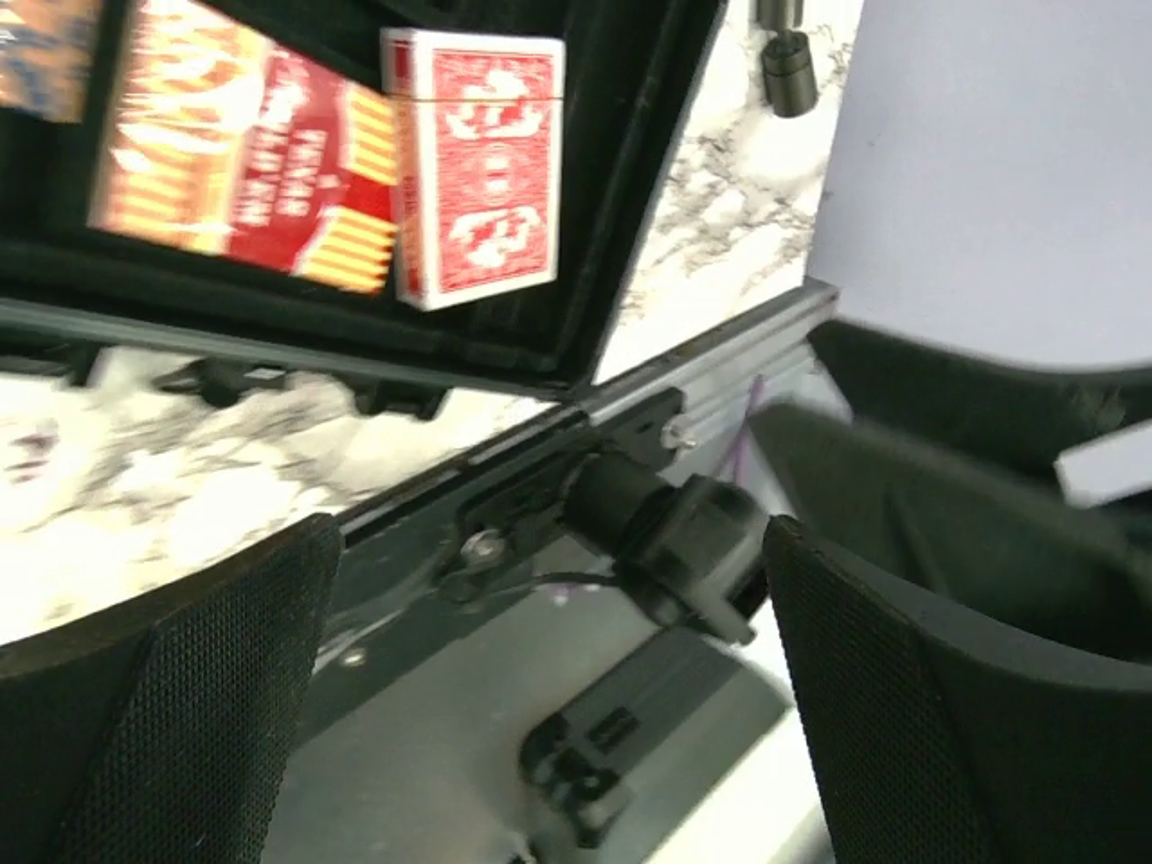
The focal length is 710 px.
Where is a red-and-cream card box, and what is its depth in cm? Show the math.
Position in the image: (477, 99)
Edge pixels: (473, 35), (473, 299)
Span in the image = 299 − 35 = 264 px
Physical span ≈ 8.9 cm
Depth = focal length × physical span / span in the image = 710 × 8.9 / 264 = 23.9 cm
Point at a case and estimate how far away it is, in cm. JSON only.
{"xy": [78, 287], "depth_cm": 18.2}
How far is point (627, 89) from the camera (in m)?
0.314
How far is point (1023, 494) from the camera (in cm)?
15.2
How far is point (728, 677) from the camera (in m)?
0.648
